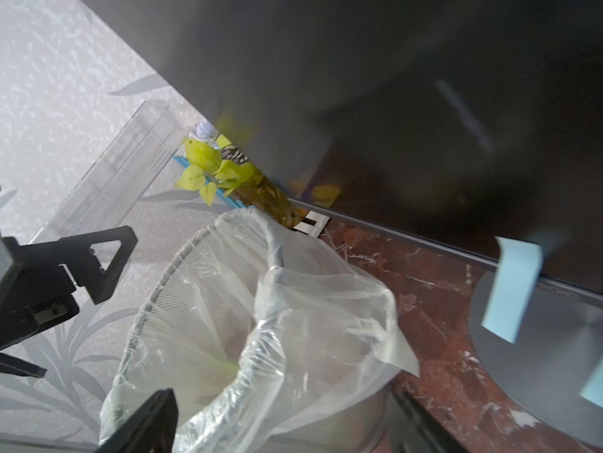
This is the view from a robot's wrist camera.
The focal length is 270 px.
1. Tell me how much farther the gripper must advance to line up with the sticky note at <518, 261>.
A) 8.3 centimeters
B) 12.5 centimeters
A) 8.3 centimeters
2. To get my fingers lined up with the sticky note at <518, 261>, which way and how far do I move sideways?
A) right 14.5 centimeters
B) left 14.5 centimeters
A) right 14.5 centimeters
